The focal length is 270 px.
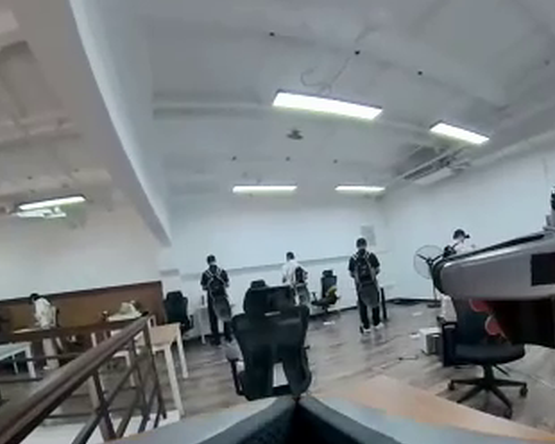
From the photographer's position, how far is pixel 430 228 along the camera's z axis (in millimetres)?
5434

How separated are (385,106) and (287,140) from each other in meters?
1.638

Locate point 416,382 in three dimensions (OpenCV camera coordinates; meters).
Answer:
(1.321, 1.504, 2.083)

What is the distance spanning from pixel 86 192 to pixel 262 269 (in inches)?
149.38

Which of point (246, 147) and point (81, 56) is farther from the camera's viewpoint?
point (246, 147)

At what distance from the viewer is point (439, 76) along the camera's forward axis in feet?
10.428

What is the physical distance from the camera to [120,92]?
1.549 metres

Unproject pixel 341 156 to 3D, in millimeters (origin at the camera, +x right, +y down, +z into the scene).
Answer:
(1229, -1304, 5221)

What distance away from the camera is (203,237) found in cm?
560.5

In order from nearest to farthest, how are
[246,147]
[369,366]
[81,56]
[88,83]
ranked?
[81,56] < [88,83] < [369,366] < [246,147]

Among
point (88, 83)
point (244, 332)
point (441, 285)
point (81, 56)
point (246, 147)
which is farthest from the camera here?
point (246, 147)

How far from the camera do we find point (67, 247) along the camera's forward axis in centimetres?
468.3

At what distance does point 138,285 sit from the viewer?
5166 mm

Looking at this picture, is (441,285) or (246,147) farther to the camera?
(246,147)

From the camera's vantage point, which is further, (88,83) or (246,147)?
(246,147)

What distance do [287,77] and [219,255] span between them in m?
3.694

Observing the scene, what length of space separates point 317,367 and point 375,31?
12.940ft

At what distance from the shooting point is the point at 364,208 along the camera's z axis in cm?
633.5

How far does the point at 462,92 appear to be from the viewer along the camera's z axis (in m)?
3.454

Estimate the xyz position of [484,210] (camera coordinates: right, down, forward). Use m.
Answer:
(3.924, -0.343, 4.372)

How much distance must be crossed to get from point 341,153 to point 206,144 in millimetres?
2469

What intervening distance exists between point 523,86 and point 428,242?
355.3cm

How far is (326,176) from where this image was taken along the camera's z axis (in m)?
5.839
